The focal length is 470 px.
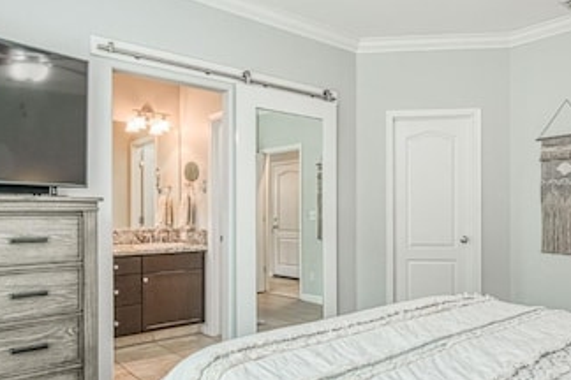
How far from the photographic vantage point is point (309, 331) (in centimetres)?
170

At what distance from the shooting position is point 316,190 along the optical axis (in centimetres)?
411

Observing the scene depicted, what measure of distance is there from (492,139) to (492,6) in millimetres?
1092

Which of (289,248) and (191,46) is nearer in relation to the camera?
(191,46)

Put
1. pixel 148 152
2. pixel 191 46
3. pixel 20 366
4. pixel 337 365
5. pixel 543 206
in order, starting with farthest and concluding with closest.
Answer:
pixel 148 152
pixel 543 206
pixel 191 46
pixel 20 366
pixel 337 365

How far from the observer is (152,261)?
14.6ft

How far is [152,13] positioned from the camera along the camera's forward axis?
3153mm

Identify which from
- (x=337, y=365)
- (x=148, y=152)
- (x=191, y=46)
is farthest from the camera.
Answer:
(x=148, y=152)

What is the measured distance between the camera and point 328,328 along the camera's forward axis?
176 cm

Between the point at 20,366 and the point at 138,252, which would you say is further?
the point at 138,252

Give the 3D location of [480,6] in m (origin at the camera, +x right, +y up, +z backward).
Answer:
(1.47, 1.37, -3.63)

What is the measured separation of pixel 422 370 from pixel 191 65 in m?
2.58

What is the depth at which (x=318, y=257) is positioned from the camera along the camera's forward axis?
4.10 metres

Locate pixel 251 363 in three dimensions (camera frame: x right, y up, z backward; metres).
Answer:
(-0.10, -0.51, -1.35)

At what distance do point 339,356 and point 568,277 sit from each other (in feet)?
10.2

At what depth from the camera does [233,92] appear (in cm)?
353

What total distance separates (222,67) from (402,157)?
1800 millimetres

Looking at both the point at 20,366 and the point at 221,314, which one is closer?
the point at 20,366

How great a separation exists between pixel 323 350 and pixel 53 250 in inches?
56.6

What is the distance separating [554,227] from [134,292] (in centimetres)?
368

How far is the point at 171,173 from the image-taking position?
5235 millimetres

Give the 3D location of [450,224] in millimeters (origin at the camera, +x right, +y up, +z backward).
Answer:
(1456, -317, -4150)

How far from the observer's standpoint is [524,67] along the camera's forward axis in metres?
4.09
